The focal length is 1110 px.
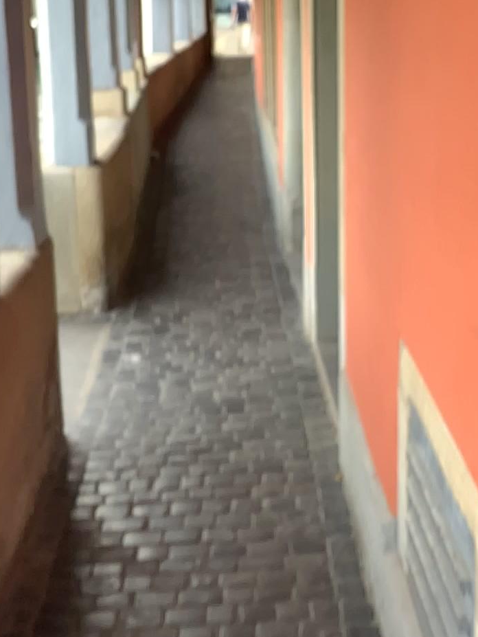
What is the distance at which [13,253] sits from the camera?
3426 mm

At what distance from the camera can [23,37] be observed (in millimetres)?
3412

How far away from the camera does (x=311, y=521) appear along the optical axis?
3295 millimetres

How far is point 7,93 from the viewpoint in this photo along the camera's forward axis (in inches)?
133

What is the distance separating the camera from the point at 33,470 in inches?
134

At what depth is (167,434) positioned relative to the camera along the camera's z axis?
13.2 feet

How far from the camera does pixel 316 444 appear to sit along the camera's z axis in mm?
3872

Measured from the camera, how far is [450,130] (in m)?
1.86
